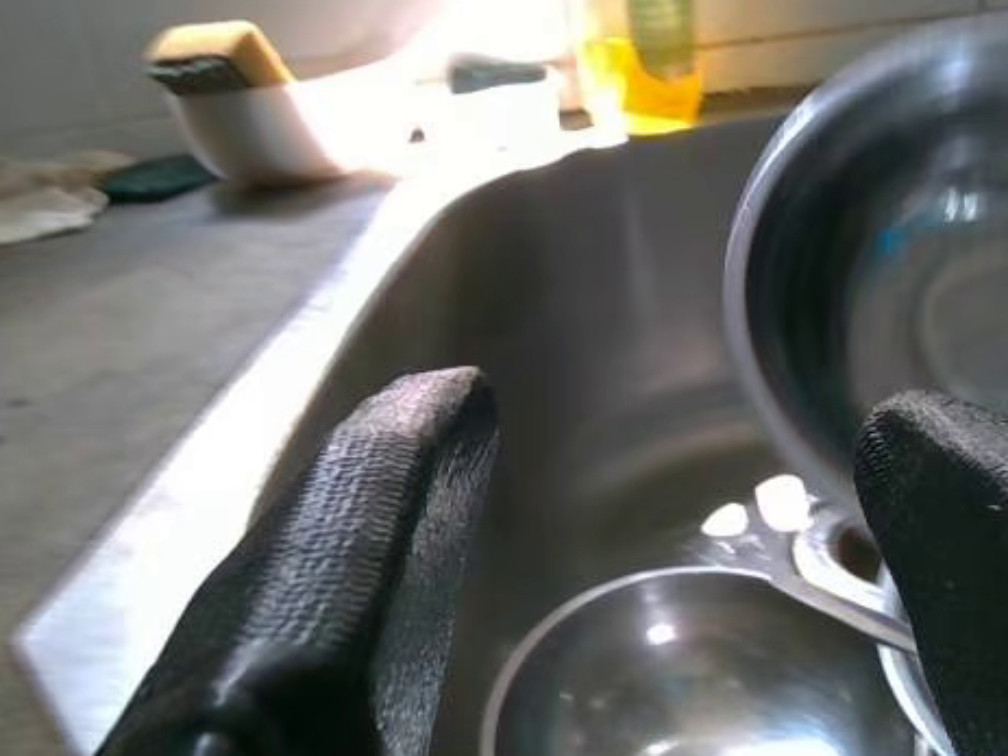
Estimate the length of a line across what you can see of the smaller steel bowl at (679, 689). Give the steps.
Real size ≈ 13.4 cm
Edges: (510, 689), (887, 689)
Size in the image = 887 − 510 = 377 px
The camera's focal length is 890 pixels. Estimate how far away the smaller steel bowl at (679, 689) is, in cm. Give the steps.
Depth = focal length × real size / size in the image = 890 × 13.4 / 377 = 31.6 cm
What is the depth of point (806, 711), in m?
0.311
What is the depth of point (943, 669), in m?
0.083
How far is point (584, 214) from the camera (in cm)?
50.1
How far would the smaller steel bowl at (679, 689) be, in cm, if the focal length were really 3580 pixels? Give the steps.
Depth = focal length × real size / size in the image = 3580 × 13.4 / 377 = 127.2 cm
